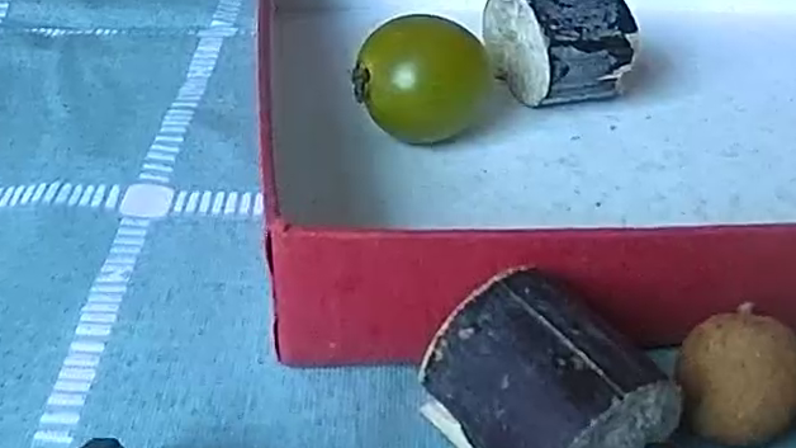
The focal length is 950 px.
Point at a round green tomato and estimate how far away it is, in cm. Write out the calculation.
Position in the image: (421, 78)
Edges: (357, 54), (482, 102)
Apparent size = √((482 − 357)² + (102 − 54)²) = 134 px
Physical size ≈ 3.4 cm
Distance from the camera = focal length × physical size ÷ apparent size = 950 × 3.4 ÷ 134 = 24.1 cm
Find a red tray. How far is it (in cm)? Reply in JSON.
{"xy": [759, 164], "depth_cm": 25.1}
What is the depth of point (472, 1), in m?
0.323
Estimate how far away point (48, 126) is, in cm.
26.2
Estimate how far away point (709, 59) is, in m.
0.302
